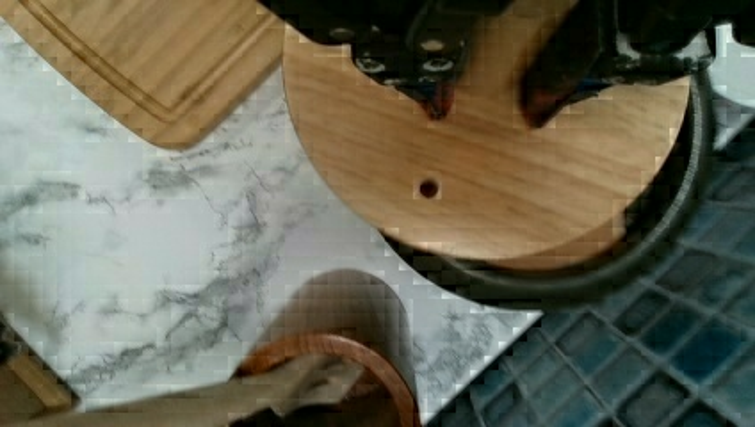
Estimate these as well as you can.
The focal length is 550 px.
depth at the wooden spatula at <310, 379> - 28.8 cm
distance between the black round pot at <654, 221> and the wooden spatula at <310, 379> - 18.3 cm
